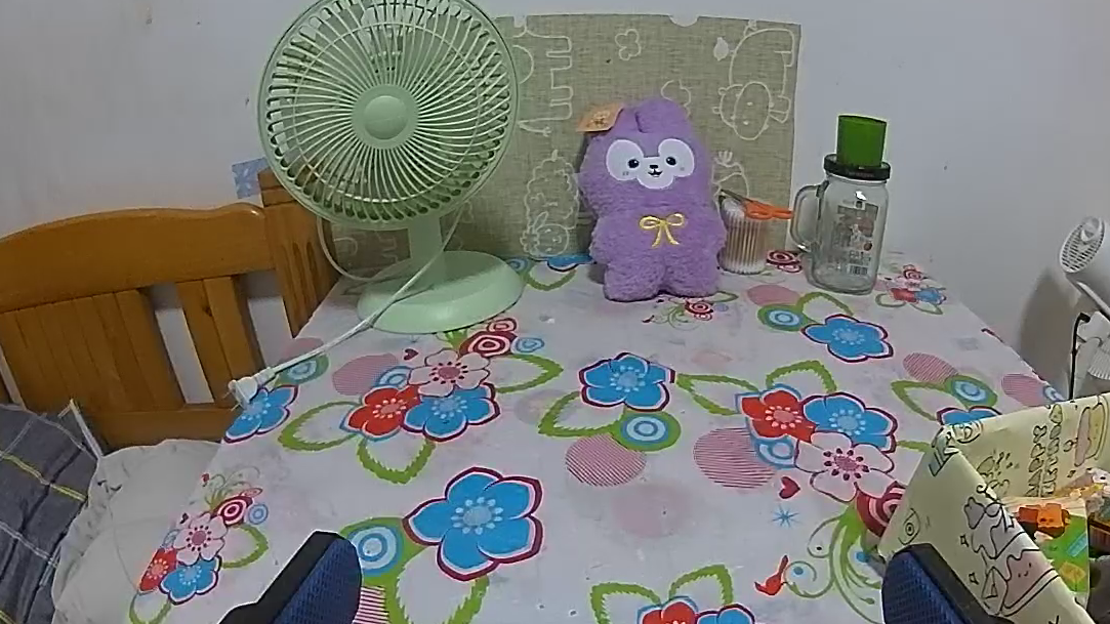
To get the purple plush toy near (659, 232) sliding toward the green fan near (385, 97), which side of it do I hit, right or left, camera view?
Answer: Right.
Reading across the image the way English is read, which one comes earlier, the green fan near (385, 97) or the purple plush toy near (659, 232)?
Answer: The green fan.
